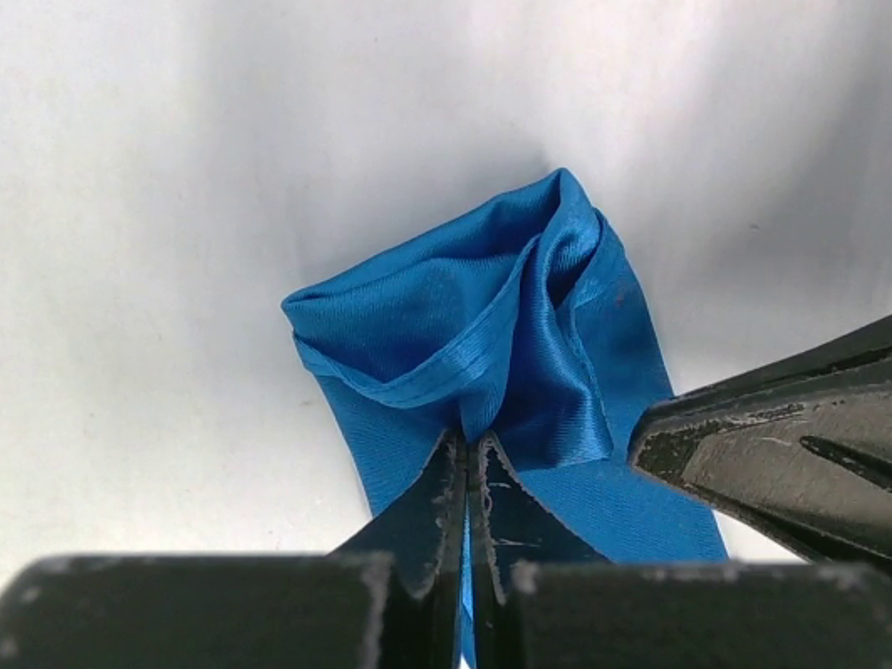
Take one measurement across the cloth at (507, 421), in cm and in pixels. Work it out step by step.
True span ≈ 8.6 cm
Edge pixels: (363, 484), (660, 355)
Span in the image = √((660 − 363)² + (484 − 355)²) = 324 px
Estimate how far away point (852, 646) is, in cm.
3.0
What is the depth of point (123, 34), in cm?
13.2
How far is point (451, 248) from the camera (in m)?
0.147
